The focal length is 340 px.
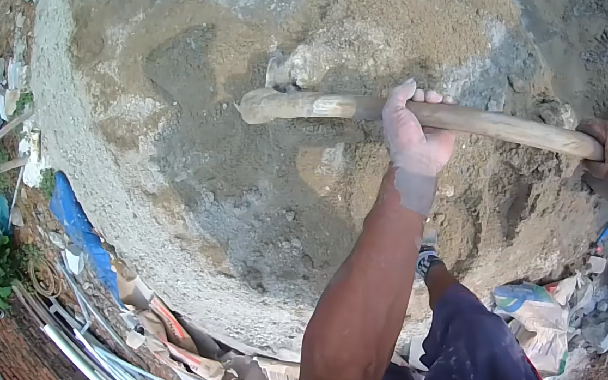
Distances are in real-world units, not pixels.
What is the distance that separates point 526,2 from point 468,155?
758 mm

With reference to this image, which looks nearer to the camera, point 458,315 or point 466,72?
point 458,315

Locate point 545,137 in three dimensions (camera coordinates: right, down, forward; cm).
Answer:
(26.3, -6.2, 29.9)

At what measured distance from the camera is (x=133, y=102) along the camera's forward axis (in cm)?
91.9

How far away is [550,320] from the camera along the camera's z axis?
3.673 ft

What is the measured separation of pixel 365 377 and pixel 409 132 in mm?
262

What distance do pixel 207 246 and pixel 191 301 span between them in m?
0.552

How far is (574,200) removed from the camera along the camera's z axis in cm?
107.0

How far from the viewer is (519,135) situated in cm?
32.1

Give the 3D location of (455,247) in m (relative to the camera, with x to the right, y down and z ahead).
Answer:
(0.458, 0.177, 0.937)

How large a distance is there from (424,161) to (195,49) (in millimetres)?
662

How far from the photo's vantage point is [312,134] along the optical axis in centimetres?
56.4

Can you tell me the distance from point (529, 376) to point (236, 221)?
0.823m

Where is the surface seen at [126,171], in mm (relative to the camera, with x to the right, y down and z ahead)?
(-530, -55, 886)

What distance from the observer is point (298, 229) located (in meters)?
0.984

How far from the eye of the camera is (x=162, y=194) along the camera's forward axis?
0.877 meters

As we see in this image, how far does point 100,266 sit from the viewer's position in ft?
6.145

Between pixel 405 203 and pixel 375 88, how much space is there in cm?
30.3

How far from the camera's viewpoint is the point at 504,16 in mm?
711
